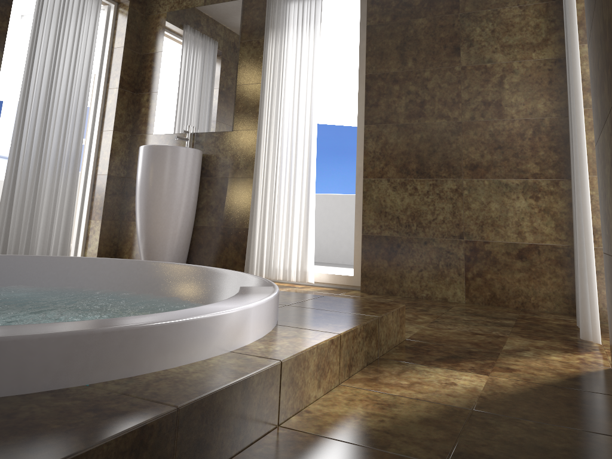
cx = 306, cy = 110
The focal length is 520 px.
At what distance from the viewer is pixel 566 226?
284cm

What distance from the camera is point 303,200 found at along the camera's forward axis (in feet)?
11.5

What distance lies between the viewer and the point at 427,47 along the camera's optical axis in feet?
11.2

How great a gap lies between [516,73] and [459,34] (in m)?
0.43

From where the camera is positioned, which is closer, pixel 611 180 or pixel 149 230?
pixel 611 180

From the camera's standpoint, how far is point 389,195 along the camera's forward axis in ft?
10.8

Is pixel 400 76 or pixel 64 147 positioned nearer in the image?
pixel 400 76

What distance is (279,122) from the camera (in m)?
3.71

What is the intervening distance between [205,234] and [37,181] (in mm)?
1202

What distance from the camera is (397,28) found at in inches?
139

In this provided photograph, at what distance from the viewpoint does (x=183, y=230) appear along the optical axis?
12.0 ft

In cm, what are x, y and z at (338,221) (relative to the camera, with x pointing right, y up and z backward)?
(39, -131, -612)

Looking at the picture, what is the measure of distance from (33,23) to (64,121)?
712 millimetres

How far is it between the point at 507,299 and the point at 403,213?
748mm

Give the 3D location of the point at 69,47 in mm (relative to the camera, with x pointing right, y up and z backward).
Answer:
(-1747, 466, -3808)

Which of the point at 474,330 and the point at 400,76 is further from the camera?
the point at 400,76

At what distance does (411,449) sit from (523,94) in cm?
249

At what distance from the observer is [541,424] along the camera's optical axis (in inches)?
44.4

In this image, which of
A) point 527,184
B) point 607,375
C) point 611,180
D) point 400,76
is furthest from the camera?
point 400,76

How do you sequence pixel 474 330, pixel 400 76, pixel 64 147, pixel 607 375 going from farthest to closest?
1. pixel 64 147
2. pixel 400 76
3. pixel 474 330
4. pixel 607 375

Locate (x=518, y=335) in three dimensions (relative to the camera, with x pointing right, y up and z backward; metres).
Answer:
(0.87, -0.92, -2.11)

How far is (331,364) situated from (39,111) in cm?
301

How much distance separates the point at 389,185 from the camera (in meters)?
3.31
